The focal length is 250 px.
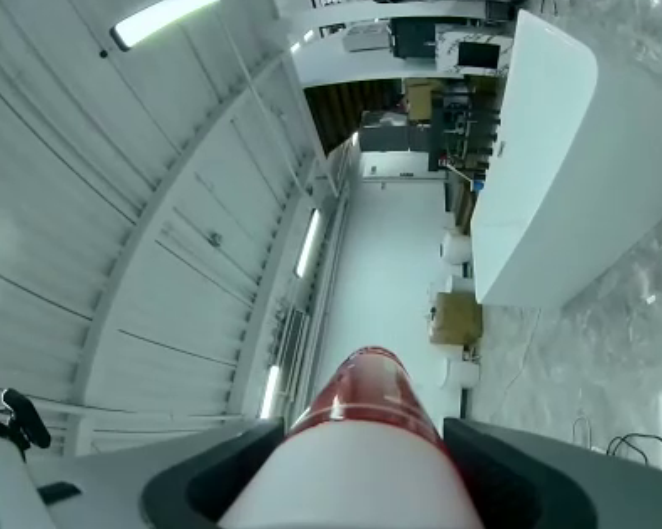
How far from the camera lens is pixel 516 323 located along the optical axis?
1.879 metres

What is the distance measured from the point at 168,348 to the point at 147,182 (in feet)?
4.292

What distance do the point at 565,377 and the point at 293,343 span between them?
3.220m

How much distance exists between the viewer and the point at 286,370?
338.3 cm

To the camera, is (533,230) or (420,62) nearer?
(533,230)

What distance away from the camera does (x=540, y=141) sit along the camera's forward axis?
2.348ft

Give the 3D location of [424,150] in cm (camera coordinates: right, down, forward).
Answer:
(150.0, -193.2, 391.1)

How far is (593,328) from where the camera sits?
875 mm

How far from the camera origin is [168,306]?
1915mm

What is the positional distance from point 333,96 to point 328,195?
1813 mm

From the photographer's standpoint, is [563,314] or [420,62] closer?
[563,314]

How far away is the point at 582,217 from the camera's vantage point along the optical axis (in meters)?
0.681

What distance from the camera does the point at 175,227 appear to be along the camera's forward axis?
77.99 inches

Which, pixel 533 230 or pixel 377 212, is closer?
pixel 533 230

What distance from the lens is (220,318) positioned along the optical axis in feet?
8.239

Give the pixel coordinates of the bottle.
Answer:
[362,417]

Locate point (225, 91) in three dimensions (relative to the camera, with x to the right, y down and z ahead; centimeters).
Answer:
(-111.1, -180.9, 236.5)

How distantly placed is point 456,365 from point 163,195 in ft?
11.708
